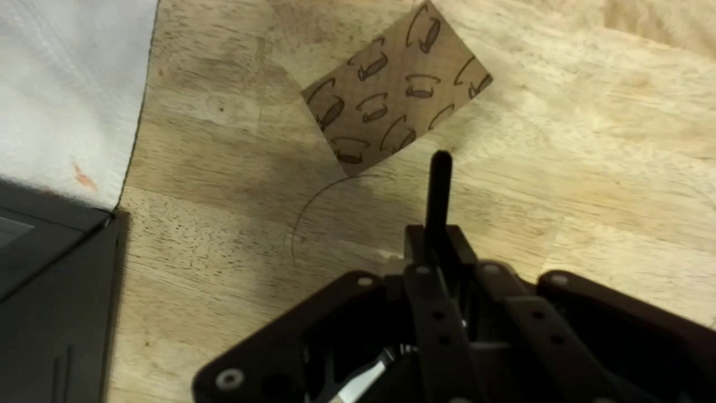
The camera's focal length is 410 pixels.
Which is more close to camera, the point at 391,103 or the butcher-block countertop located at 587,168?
point at 391,103
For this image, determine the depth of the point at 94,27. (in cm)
27.6
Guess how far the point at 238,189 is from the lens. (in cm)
31.0
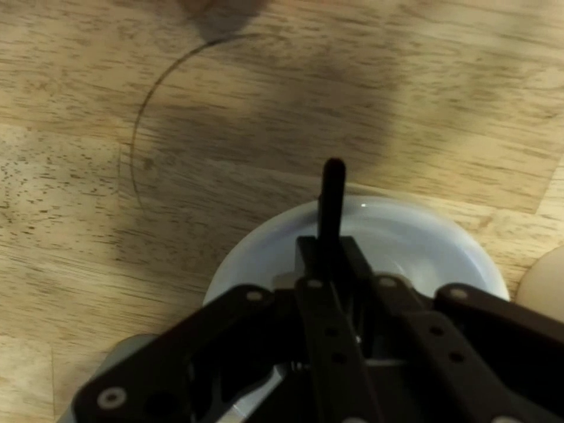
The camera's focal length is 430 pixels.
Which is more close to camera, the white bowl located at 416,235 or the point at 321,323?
point at 321,323
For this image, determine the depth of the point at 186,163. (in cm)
20.5
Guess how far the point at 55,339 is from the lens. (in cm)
24.7
